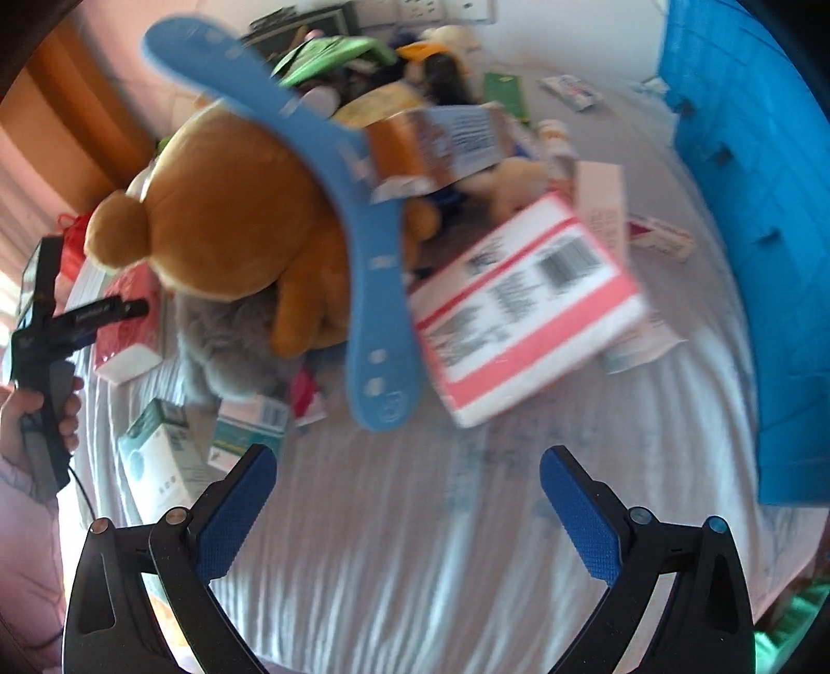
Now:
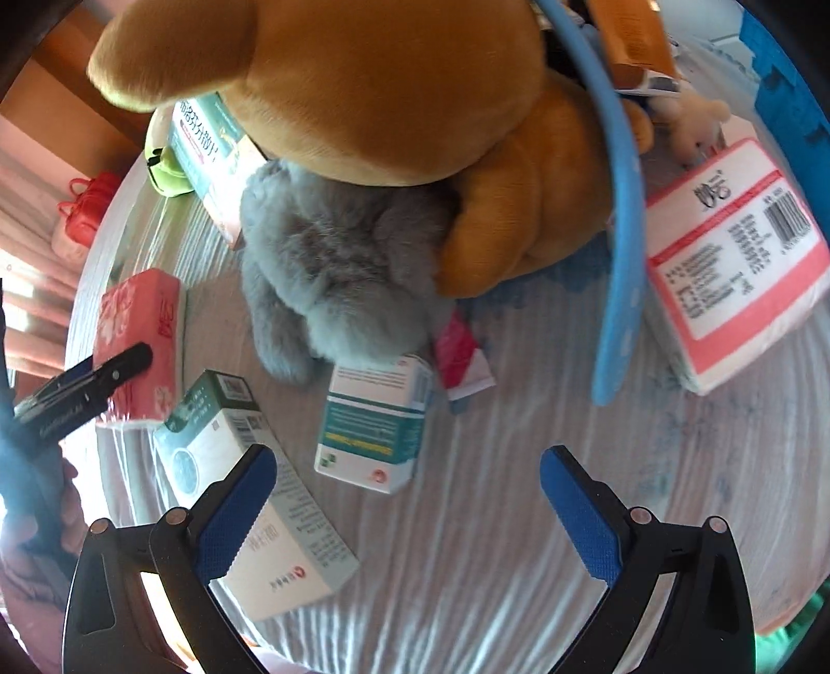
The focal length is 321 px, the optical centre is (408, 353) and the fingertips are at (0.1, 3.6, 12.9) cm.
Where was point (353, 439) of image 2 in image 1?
[227, 444]
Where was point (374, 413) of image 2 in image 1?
[239, 428]
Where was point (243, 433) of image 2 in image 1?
[174, 441]
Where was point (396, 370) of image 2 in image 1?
[252, 403]
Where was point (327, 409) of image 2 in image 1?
[216, 424]
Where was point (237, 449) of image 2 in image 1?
[170, 451]
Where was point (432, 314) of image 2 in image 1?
[277, 369]
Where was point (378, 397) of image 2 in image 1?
[243, 419]
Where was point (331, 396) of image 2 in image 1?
[219, 417]
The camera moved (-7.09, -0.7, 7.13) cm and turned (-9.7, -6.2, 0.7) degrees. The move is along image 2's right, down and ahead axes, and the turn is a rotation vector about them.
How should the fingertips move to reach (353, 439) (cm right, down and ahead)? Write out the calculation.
In image 1: (227, 444)
Lens distortion: too large to triangulate
Estimated depth ~ 11.9 cm
Right of the camera = (x - centre x) * depth / focal length = (353 - 408) * 11.9 / 321 = -2.0 cm
Down from the camera = (y - centre y) * depth / focal length = (439 - 353) * 11.9 / 321 = 3.2 cm
From the fingertips = (right, down, depth) - fingertips = (-2.0, 3.2, 11.9) - (0.1, 3.6, 12.9) = (-2.1, -0.4, -1.0) cm
If I closed now, would that point be between the fingertips? maybe
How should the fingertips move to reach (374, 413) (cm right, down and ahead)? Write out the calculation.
In image 1: (239, 428)
Lens distortion: too large to triangulate
Estimated depth ~ 11.8 cm
Right of the camera = (x - centre x) * depth / focal length = (374 - 408) * 11.8 / 321 = -1.2 cm
Down from the camera = (y - centre y) * depth / focal length = (413 - 353) * 11.8 / 321 = 2.2 cm
From the fingertips = (right, down, depth) - fingertips = (-1.2, 2.2, 11.8) - (0.1, 3.6, 12.9) = (-1.3, -1.4, -1.1) cm
If I closed now, would that point be between the fingertips? maybe
